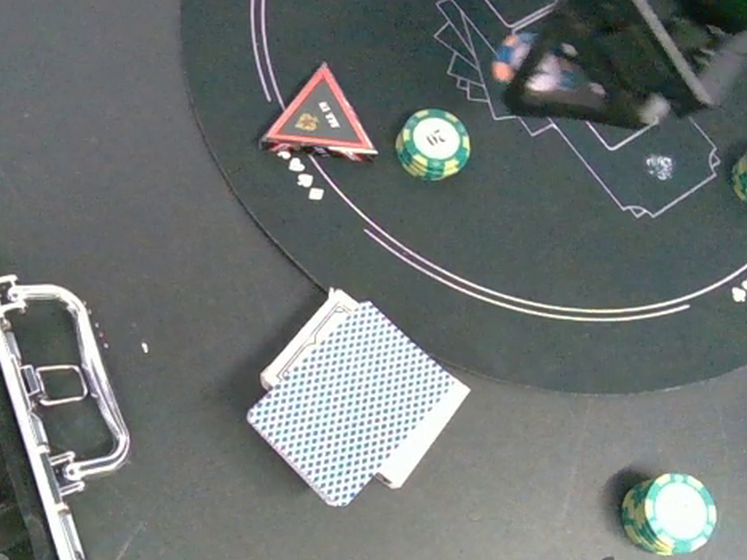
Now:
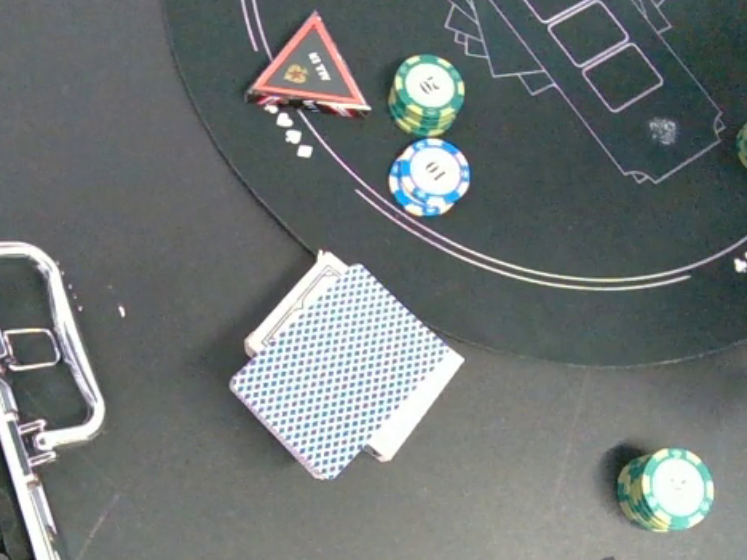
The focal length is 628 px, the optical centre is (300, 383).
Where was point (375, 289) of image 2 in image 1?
[384, 325]
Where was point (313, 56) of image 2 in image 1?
[323, 105]
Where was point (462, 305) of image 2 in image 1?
[467, 337]
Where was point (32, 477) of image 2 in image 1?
[63, 506]
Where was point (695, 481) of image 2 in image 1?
[697, 505]
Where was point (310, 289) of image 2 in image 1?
[322, 325]
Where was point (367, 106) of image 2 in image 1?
[375, 150]
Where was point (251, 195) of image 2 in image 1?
[265, 236]
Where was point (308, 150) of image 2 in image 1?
[319, 193]
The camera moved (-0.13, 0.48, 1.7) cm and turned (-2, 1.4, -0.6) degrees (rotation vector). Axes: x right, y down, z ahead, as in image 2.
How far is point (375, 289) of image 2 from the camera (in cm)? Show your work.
In image 1: (384, 325)
Lens distortion: small
With the camera's turn undone = (384, 325) rotated by (2, -1.4, 0.6) degrees = (369, 304)
Shift in y = 304 - 289 = 15 px
Pixels from centre = 304 - 383 = -79 px
Depth = (focal length * move down - pixels from centre * move ahead) / shift = (628 * 0.48 - (-79) * 1.7) / 15 = (301.44 - (-134.3)) / 15 = 435.74 / 15 = 29.0 cm
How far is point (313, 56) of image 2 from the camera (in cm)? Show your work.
In image 1: (323, 105)
Lens distortion: small
With the camera's turn undone = (323, 105) rotated by (2, -1.4, 0.6) degrees = (311, 79)
Shift in y = 79 - 56 = 23 px
Pixels from centre = 79 - 383 = -304 px
Depth = (focal length * move down - pixels from centre * move ahead) / shift = (628 * 0.48 - (-304) * 1.7) / 23 = (301.44 - (-516.8)) / 23 = 818.24 / 23 = 35.6 cm
